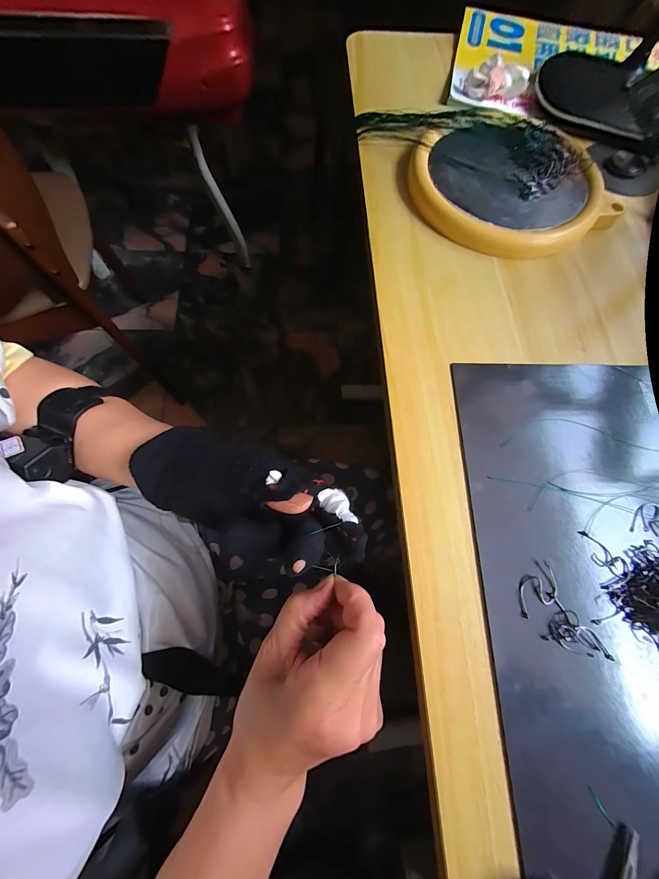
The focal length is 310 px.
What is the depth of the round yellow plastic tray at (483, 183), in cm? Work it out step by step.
Edge pixels: (409, 196), (622, 206)
Real span ≈ 20.4 cm
Span in pixels = √((622 - 409)² + (206 - 196)²) = 213 px
Distance = focal length × real span / span in pixels = 310 × 20.4 / 213 = 29.7 cm
